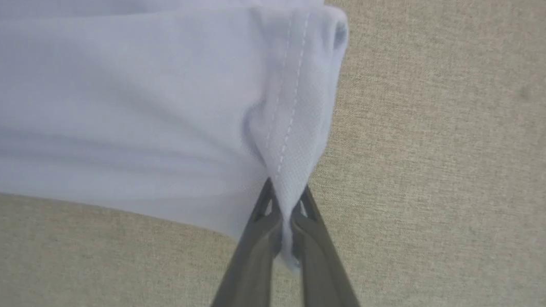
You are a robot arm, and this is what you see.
**I'm checking: the surface at (301, 89) further than 7cm from the camera? True or false?**
True.

**I'm checking: the surface at (33, 124) further than 30cm from the camera? True or false?**
False.

**I'm checking: the surface at (180, 271) further than 10cm from the camera? True or false?**
True.

**I'm checking: the surface at (514, 299) further than 32cm from the camera? True or false?**
False.

**I'm checking: the surface at (250, 86) further than 30cm from the camera? True or false?**
False.

**I'm checking: the surface at (214, 256) further than 40cm from the camera? True or false?**
False.

**Estimate how far from the lens the surface at (32, 210) is. Roughly is fine.**
15cm.

